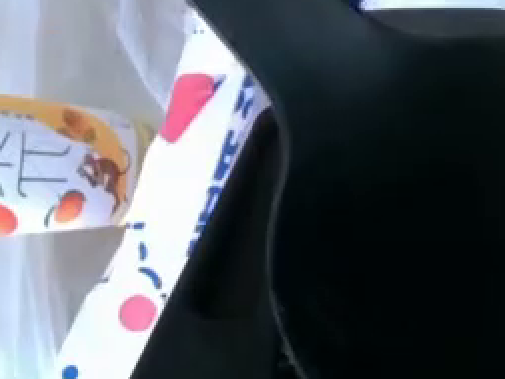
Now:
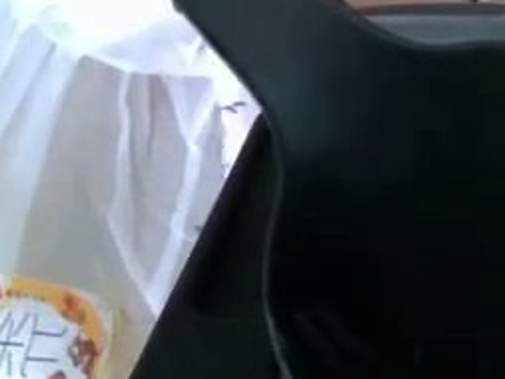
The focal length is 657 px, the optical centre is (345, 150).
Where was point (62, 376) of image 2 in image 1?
[78, 195]
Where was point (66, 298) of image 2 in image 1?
[66, 115]
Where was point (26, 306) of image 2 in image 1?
[6, 123]
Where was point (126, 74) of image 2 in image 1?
out of view
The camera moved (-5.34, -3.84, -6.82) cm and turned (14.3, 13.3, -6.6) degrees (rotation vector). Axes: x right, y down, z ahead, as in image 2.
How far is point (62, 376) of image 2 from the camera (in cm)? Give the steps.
Same point in image 1: (78, 195)
Lens distortion: small
Without the rotation = (78, 195) rotated by (-14.3, -13.3, 6.6) degrees = (-157, 338)
Shift in x = -157 - 62 = -219 px
Pixels from centre = -157 - 345 = -502 px
Depth = (focal length * move right - pixels from centre * move ahead) / shift = (657 * (-5.34) - (-502) * (-6.82)) / (-219) = (-3508.38 - 3423.64) / (-219) = -6932.02 / (-219) = 31.7 cm
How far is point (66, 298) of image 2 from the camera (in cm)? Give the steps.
Same point in image 1: (66, 115)
Lens distortion: small
Without the rotation = (66, 115) rotated by (-14.3, -13.3, 6.6) degrees = (-146, 241)
Shift in x = -146 - 66 = -212 px
Pixels from centre = -146 - 345 = -491 px
Depth = (focal length * move right - pixels from centre * move ahead) / shift = (657 * (-5.34) - (-491) * (-6.82)) / (-212) = (-3508.38 - 3348.62) / (-212) = -6857 / (-212) = 32.3 cm
